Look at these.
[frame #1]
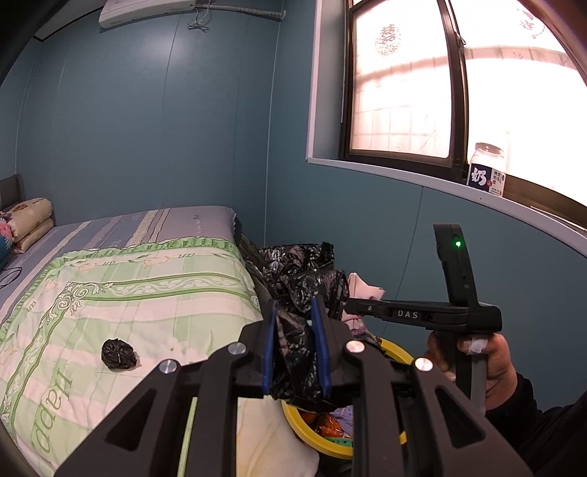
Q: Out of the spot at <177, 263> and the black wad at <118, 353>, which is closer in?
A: The black wad at <118, 353> is nearer.
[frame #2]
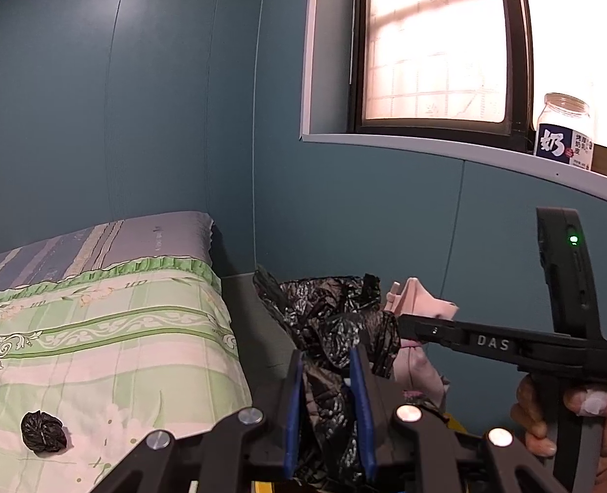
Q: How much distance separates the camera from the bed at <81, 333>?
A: The bed at <81, 333> sits about 20.1 inches away.
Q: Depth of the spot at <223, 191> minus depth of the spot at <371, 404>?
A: Roughly 64.7 inches.
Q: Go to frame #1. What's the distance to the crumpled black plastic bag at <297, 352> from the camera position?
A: Looks like 4.0 inches.
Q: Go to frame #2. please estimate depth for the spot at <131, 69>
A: 50.4 inches or so.
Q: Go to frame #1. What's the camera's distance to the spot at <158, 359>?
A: Roughly 14.5 inches from the viewpoint.
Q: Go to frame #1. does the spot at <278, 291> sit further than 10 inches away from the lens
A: no
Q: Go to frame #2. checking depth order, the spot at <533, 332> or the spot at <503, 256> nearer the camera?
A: That's the spot at <533, 332>.
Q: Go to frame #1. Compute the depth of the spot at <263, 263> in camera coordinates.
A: About 6.1 inches from the camera.
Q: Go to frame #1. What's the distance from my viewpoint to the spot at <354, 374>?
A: I'd say 2.8 inches.
